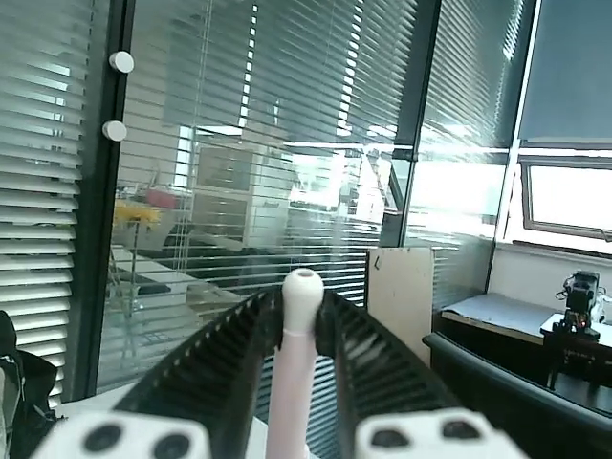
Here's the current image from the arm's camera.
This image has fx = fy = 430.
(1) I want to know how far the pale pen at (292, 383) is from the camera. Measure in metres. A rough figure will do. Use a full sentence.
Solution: Relative to the camera, the pale pen at (292, 383) sits at a depth of 0.14 m.
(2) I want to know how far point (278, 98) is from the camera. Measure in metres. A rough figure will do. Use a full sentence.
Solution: Relative to the camera, point (278, 98) sits at a depth of 0.98 m.
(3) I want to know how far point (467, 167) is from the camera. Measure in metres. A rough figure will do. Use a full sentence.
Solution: Relative to the camera, point (467, 167) sits at a depth of 1.79 m.
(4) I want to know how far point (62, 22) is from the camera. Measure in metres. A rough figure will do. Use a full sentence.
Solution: Relative to the camera, point (62, 22) sits at a depth of 0.63 m.
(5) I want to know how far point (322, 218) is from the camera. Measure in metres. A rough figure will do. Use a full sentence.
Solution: Relative to the camera, point (322, 218) sits at a depth of 1.17 m.
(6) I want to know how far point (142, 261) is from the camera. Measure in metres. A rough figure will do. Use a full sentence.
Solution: Relative to the camera, point (142, 261) sits at a depth of 0.80 m.
